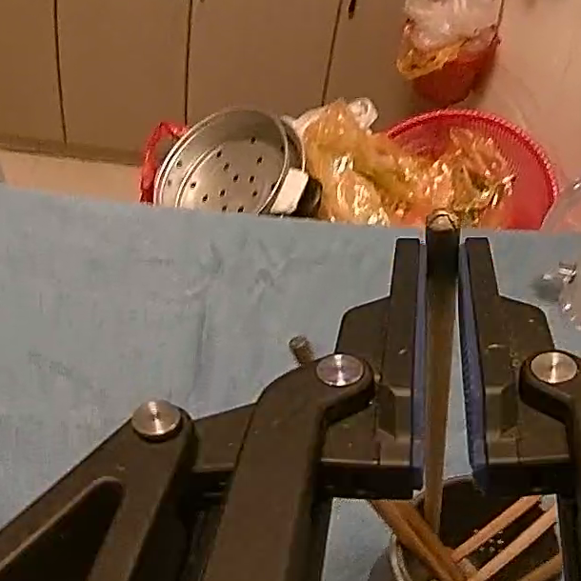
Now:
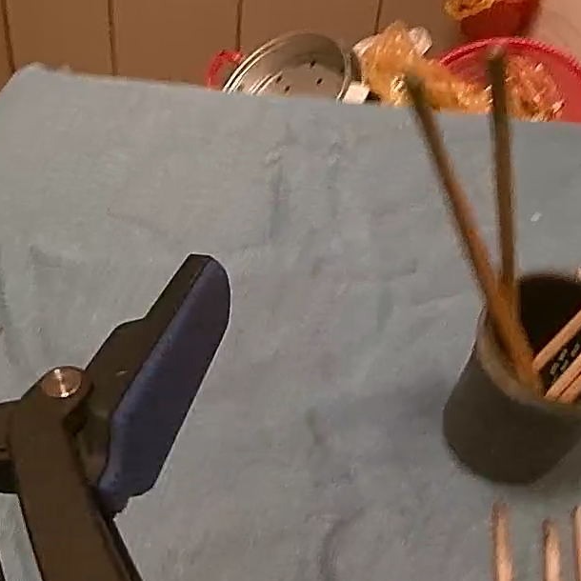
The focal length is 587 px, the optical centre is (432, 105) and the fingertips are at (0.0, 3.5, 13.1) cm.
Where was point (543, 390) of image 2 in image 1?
[468, 575]
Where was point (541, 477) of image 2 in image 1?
out of view
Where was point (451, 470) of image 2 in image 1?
out of view
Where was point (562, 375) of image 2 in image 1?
[484, 566]
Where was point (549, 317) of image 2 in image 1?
[469, 517]
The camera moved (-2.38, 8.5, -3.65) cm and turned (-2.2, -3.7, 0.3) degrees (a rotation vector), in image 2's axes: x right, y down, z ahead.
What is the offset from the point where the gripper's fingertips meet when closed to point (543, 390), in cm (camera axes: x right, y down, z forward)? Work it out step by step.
Match in image 1: (468, 575)
Lens distortion: too large to triangulate
Estimated depth ≈ 27.2 cm
Right of the camera ≈ 5.7 cm
Down from the camera ≈ 14.6 cm
Offset = (right, down, depth) - fingertips = (5.7, 14.6, 27.2) - (0.0, 3.5, 13.1) = (5.7, 11.1, 14.1) cm
Would closing now pinch that exact spot? no
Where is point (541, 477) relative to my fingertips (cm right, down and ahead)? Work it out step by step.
Match in image 1: out of view, so can't triangulate
Estimated depth ≈ 27.1 cm
Right of the camera ≈ 6.0 cm
Down from the camera ≈ 20.4 cm
Offset = (right, down, depth) - fingertips = (6.0, 20.4, 27.1) - (0.0, 3.5, 13.1) = (6.0, 16.9, 14.0) cm
Would closing now pinch that exact spot? no
